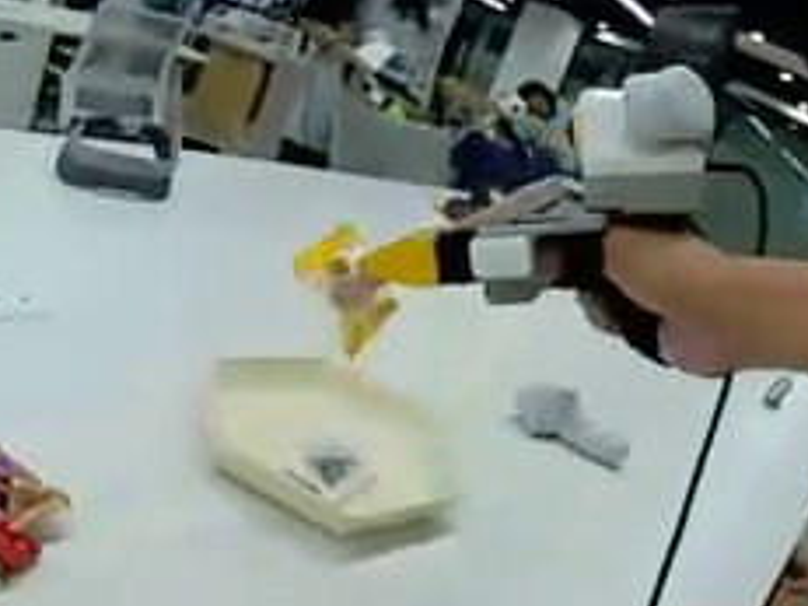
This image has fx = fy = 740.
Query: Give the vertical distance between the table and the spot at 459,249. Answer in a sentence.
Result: Its height is 218 mm.
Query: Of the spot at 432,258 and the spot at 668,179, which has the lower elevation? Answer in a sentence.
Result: It's the spot at 432,258.
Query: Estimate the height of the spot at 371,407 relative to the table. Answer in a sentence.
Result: It's 15 mm up.
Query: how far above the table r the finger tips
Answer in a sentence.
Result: I'd estimate 213 mm.
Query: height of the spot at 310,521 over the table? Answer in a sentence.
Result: It's 0 mm up.
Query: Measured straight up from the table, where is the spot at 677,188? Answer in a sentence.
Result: Its height is 292 mm.
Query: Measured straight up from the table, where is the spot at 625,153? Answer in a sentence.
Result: Its height is 297 mm.
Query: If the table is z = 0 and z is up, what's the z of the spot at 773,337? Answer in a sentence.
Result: Its height is 250 mm.
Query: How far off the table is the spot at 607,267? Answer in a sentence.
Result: Its height is 241 mm.
